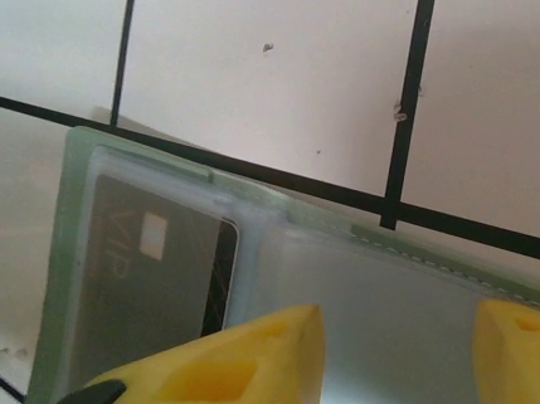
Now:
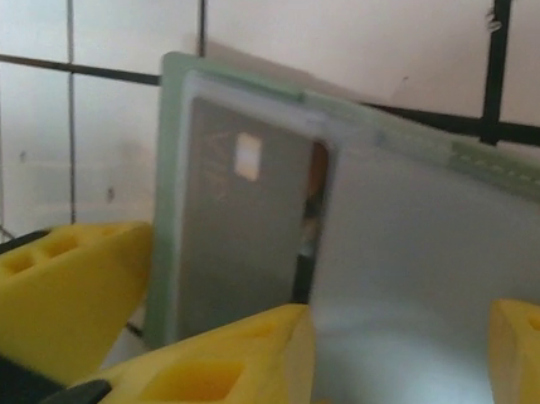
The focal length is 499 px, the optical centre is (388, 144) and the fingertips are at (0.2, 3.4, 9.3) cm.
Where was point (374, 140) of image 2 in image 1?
[282, 221]
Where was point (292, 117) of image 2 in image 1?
[199, 197]
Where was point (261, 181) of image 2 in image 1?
[165, 260]
